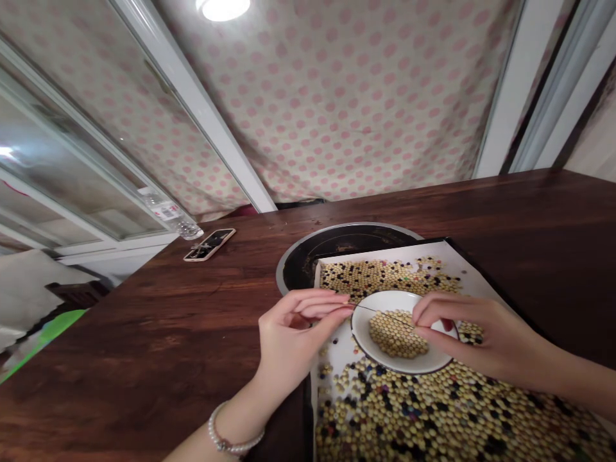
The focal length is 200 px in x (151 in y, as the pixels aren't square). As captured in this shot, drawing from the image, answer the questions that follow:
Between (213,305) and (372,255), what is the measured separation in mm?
328

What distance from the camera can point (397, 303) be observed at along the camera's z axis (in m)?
0.262

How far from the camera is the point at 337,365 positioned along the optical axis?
9.41 inches

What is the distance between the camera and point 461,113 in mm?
517

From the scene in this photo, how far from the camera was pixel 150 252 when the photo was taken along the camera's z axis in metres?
1.120

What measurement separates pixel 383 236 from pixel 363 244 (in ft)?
0.173

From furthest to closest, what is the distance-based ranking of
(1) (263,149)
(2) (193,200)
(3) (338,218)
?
(2) (193,200), (1) (263,149), (3) (338,218)

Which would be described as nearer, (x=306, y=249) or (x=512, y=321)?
(x=512, y=321)

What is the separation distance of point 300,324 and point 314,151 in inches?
24.53

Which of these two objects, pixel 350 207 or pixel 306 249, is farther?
pixel 350 207

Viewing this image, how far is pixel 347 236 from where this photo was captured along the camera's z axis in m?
0.470

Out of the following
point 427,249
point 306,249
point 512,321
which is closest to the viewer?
point 512,321

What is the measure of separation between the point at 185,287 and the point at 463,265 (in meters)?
0.551

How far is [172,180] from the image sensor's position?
779 millimetres

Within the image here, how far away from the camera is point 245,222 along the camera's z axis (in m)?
0.727

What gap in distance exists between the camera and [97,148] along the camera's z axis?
712mm

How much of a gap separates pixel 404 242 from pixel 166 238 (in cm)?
117.5

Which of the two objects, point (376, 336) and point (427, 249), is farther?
point (427, 249)

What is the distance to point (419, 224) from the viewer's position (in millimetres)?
439

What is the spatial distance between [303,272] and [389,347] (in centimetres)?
22.2

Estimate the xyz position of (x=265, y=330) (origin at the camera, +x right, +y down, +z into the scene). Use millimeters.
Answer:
(-38, 123, 191)

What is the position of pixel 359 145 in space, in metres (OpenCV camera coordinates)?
(0.157, -0.344, 0.606)

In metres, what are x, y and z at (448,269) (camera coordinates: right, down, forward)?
(0.229, 0.082, 0.309)
